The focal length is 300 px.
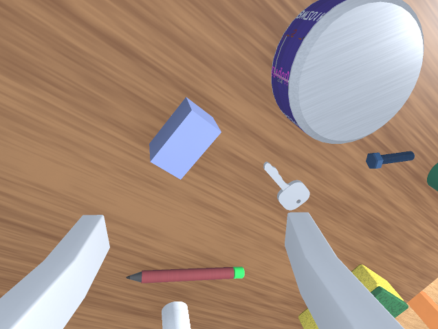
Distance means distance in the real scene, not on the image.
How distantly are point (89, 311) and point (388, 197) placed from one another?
0.289 metres

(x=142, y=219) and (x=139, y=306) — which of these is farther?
(x=139, y=306)

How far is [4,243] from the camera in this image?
208 millimetres

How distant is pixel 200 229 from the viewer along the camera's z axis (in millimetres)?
243

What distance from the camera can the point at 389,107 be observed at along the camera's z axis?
0.598ft

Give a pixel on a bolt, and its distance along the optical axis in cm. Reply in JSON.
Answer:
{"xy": [387, 158], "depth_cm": 23.9}

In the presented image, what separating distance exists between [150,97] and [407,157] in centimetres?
20.8

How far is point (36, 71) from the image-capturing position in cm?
16.1

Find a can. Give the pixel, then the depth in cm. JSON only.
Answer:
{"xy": [347, 66], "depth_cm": 16.3}

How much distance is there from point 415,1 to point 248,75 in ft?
0.384

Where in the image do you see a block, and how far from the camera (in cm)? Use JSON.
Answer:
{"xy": [183, 139], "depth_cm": 17.3}

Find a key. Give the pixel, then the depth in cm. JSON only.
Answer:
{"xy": [288, 190], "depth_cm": 23.9}

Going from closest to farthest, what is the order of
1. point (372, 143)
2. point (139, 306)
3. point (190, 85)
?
point (190, 85) → point (372, 143) → point (139, 306)

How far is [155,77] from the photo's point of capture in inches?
6.95

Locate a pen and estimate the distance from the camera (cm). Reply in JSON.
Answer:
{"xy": [188, 275], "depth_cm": 25.3}

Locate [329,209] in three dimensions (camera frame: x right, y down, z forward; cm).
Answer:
(9.8, 4.0, 26.5)

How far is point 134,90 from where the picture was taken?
0.582 ft

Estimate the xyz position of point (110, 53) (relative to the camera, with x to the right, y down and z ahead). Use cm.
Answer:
(-6.0, -6.2, 16.5)

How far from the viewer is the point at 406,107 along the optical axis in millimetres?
229

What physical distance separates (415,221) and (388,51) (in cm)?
21.3

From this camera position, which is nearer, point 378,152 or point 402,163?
point 378,152

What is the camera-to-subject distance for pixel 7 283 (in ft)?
0.742

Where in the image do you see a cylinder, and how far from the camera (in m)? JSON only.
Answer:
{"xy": [175, 317], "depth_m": 0.266}
